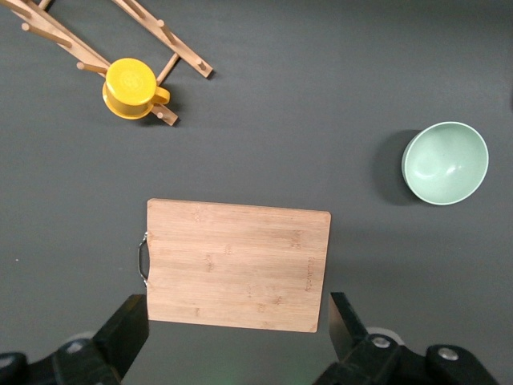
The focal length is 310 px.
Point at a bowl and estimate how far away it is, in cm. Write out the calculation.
Pixel: (446, 158)
Edge pixels: (428, 127), (463, 198)
Apparent size = √((463 - 428)² + (198 - 127)²) = 79 px
Actual size ≈ 13.2 cm
Distance from the camera = focal length × actual size / apparent size = 310 × 13.2 / 79 = 51.8 cm
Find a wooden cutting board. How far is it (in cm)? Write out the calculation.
Pixel: (232, 265)
Edge pixels: (150, 259), (323, 272)
Apparent size = √((323 - 150)² + (272 - 259)²) = 173 px
Actual size ≈ 32.2 cm
Distance from the camera = focal length × actual size / apparent size = 310 × 32.2 / 173 = 57.7 cm
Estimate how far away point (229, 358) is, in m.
0.624
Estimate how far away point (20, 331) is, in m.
0.619
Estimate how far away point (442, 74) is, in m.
0.524
